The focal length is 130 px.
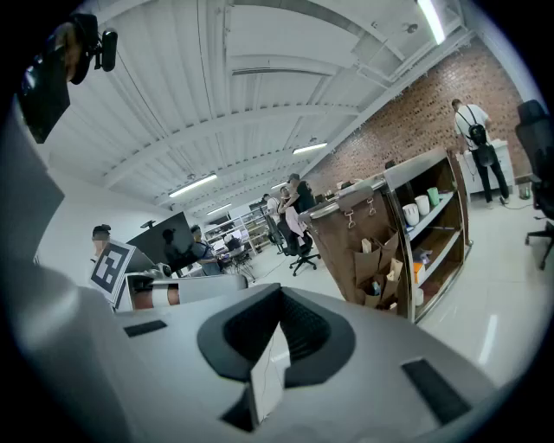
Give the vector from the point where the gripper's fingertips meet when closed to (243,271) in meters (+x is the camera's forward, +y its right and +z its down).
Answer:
(3.337, -0.953, 1.404)

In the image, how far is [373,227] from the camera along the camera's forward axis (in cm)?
43.0

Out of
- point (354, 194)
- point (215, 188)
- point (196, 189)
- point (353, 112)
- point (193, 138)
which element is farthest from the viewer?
point (215, 188)

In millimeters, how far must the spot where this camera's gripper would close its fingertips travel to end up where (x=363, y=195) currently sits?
443

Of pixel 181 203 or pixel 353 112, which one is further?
pixel 181 203

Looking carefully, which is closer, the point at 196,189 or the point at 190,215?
the point at 196,189

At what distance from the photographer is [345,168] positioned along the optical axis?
12.220ft

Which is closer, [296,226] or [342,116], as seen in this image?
[296,226]

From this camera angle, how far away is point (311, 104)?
6.809 feet

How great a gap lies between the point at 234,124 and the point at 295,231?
6.413 feet

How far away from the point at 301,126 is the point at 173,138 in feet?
8.940

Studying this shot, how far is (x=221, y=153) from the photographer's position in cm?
263.4

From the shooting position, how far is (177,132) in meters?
1.471

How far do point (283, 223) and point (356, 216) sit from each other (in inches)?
67.38

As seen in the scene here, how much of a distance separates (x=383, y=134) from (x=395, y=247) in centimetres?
342.0

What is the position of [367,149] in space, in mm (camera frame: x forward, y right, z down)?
(2780, 2347, -1842)

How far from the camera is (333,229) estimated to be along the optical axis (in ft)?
1.449

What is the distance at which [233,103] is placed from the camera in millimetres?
1491

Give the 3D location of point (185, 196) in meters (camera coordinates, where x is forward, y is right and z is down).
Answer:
(3.723, -3.025, -0.739)

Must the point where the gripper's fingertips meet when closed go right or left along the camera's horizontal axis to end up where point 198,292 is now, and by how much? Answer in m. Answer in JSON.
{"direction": "left", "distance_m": 0.073}

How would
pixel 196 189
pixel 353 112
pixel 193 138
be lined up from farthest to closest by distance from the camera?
pixel 196 189
pixel 353 112
pixel 193 138

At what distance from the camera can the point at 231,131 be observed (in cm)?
209.8

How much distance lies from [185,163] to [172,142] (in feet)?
3.003

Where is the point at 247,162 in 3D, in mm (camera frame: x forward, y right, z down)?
(3493, -880, -1634)

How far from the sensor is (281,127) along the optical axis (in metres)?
2.595

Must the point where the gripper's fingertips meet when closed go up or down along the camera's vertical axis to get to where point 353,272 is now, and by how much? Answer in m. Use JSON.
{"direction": "down", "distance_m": 0.153}

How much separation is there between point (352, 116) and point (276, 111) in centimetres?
238.4
